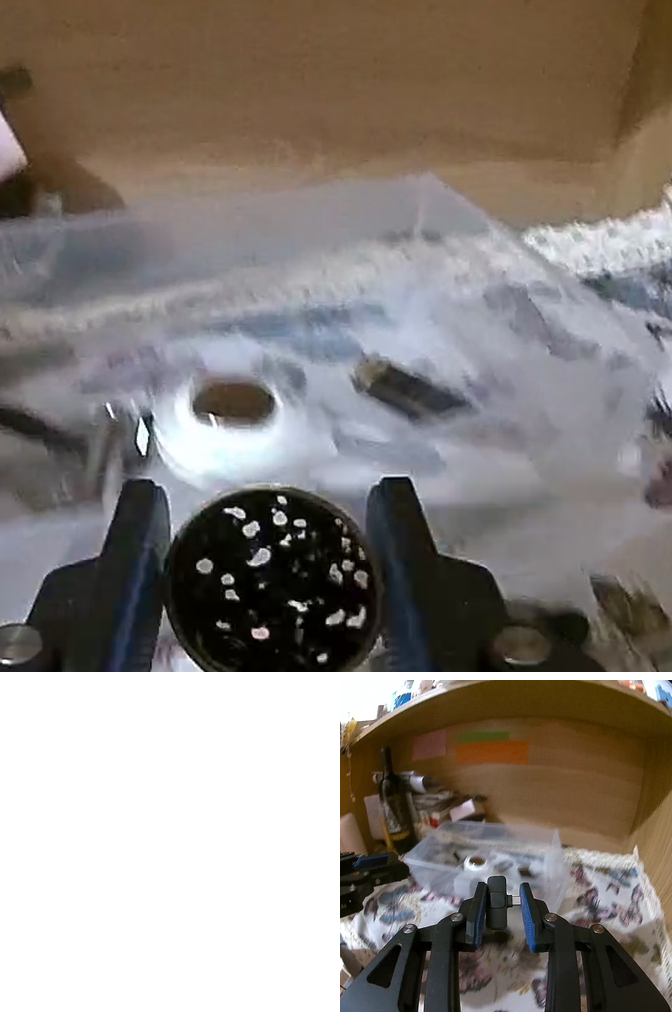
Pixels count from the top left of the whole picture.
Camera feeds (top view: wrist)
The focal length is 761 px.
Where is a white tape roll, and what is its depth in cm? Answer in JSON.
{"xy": [228, 422], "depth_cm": 26.3}
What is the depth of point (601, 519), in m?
0.289
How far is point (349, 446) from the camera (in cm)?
28.0
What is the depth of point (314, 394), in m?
0.340
